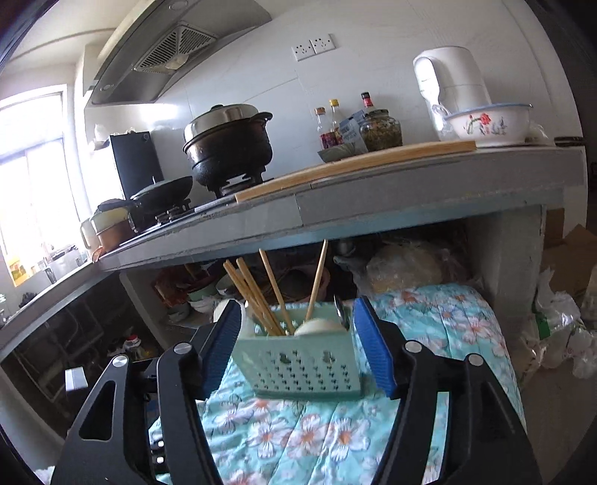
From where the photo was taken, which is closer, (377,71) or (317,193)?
(317,193)

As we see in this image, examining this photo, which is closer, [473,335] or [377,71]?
[473,335]

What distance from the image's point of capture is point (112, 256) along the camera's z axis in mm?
743

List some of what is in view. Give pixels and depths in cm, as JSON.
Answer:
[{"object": "chopstick", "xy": [318, 278], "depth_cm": 30.1}, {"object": "green caddy", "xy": [302, 364], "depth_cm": 27.5}]

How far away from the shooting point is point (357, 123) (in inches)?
26.46

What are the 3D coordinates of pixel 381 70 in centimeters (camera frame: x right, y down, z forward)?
(33.2, -67.9, 64.7)

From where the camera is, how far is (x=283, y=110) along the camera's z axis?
33.45 inches

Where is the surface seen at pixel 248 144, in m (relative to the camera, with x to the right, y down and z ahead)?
(-0.139, -0.297, 0.611)

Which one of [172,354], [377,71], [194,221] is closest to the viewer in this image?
[172,354]

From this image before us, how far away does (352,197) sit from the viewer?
347 millimetres

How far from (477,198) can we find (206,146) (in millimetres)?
658

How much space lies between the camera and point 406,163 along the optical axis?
0.979 feet

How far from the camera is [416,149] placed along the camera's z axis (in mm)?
297

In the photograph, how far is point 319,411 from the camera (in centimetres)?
27.2

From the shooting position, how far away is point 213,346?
3.24 inches

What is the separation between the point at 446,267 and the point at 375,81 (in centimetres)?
71.6

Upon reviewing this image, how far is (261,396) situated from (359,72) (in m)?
1.044

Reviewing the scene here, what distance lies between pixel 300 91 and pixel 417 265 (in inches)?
31.16
